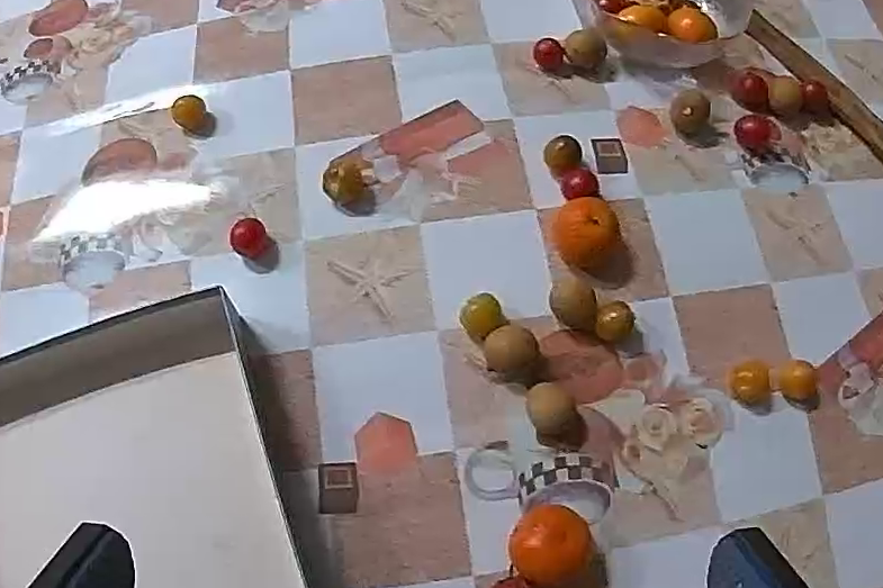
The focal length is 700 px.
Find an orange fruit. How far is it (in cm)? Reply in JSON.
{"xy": [551, 539], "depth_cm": 29.6}
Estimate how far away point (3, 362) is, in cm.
32.7
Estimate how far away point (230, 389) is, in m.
0.352
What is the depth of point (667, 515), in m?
0.327
